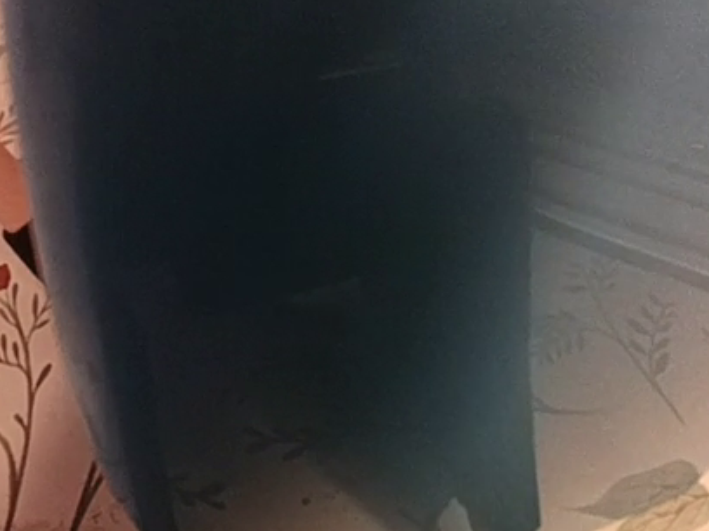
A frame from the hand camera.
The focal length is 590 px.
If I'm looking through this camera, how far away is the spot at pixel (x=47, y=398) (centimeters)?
12.3
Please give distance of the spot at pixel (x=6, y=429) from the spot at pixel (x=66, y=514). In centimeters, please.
2.8
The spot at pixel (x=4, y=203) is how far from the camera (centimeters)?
11.6
